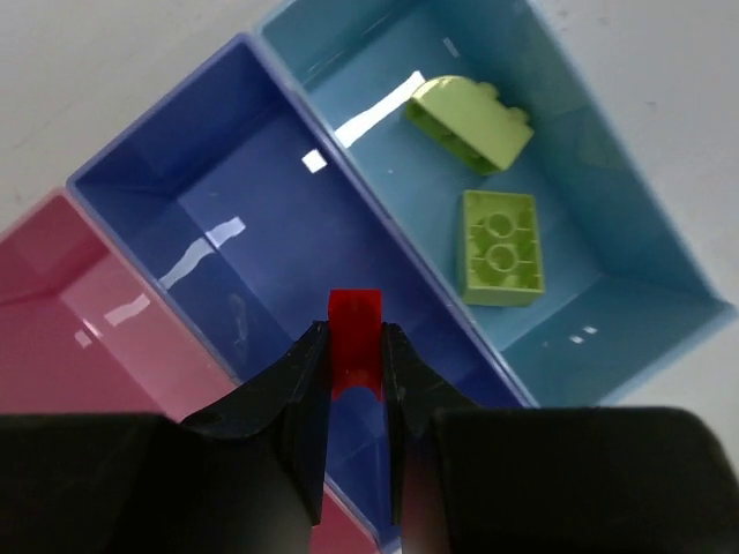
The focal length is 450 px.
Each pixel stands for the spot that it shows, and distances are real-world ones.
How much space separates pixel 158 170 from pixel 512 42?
0.455 ft

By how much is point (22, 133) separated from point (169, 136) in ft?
0.334

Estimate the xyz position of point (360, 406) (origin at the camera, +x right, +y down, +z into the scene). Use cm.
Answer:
(-0.6, 6.1, 22.2)

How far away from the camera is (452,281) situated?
21.3 centimetres

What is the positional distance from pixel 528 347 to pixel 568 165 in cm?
8.5

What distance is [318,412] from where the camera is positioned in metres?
0.076

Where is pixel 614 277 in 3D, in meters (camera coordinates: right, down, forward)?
(0.113, -0.003, 0.209)

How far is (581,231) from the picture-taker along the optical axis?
21.3cm

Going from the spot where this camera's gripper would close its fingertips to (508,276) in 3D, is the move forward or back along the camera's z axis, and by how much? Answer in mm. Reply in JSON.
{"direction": "forward", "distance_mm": 40}

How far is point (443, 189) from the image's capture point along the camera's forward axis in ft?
0.683

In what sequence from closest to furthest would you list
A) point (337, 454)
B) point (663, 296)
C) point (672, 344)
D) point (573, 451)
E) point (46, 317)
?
point (573, 451)
point (337, 454)
point (672, 344)
point (663, 296)
point (46, 317)

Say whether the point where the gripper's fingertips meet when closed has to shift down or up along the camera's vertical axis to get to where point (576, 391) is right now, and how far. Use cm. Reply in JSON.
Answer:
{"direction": "down", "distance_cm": 2.3}

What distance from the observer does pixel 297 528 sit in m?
0.070

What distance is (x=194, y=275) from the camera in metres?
0.173

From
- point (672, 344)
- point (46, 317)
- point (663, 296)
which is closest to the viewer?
point (672, 344)

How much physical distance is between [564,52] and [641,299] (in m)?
0.103

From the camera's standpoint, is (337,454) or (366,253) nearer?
(337,454)

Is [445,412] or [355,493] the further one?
[355,493]

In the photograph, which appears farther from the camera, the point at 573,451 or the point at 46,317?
the point at 46,317

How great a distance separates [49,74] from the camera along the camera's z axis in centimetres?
19.9

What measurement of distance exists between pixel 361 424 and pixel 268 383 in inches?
5.23

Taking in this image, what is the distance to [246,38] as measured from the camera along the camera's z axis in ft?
0.432

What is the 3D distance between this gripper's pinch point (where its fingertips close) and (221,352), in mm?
46

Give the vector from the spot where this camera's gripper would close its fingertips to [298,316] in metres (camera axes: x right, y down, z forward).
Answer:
(-0.030, 0.000, 0.067)

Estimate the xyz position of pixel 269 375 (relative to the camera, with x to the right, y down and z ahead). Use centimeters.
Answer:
(-2.2, 1.9, 9.5)

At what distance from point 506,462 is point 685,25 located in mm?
251

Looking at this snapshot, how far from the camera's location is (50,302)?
204mm
